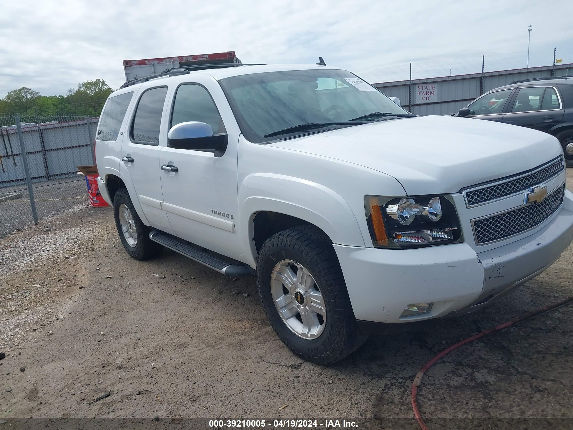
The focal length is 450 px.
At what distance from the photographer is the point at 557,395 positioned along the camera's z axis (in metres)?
2.38

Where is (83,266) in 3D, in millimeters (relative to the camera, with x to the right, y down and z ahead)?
(-2513, 634, 5621)

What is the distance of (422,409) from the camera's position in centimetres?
241

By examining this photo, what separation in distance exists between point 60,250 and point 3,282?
1.20m

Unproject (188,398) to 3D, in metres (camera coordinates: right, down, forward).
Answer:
(-0.59, 1.11, 2.75)

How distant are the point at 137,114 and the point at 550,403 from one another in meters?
4.29

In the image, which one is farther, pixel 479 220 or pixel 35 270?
pixel 35 270

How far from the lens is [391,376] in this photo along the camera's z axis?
274cm

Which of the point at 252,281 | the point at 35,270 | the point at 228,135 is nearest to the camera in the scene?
the point at 228,135

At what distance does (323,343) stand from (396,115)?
6.85 feet

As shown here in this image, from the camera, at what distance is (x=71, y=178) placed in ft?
50.6

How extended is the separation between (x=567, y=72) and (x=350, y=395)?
1748 centimetres

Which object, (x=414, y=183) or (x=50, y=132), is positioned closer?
(x=414, y=183)

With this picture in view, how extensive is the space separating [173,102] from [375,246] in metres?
2.54

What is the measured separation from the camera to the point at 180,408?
267 centimetres

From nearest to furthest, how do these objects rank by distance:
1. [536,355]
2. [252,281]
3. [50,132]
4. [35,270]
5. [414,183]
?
1. [414,183]
2. [536,355]
3. [252,281]
4. [35,270]
5. [50,132]

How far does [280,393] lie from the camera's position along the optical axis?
8.83ft

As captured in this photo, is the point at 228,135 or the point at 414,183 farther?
the point at 228,135

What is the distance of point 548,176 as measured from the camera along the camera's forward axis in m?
2.79

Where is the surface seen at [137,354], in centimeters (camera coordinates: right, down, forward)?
(-110, 103, 335)

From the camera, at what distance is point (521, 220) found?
254 centimetres

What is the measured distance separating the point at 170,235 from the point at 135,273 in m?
0.82

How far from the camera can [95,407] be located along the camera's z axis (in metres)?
2.76
